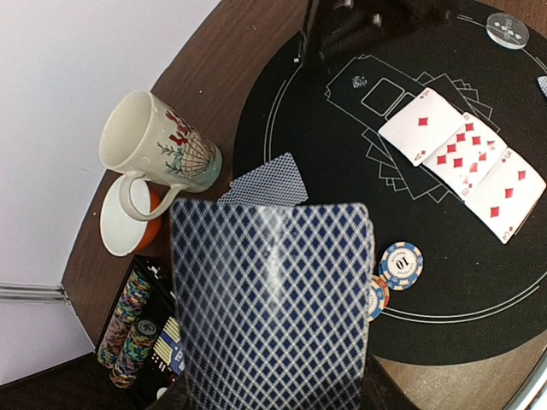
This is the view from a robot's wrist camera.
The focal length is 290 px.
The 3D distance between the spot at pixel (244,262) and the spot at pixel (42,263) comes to 65 cm.
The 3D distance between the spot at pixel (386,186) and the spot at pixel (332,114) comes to 11 cm.
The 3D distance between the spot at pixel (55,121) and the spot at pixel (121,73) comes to 15 cm.
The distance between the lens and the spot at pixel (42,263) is 47 cm.
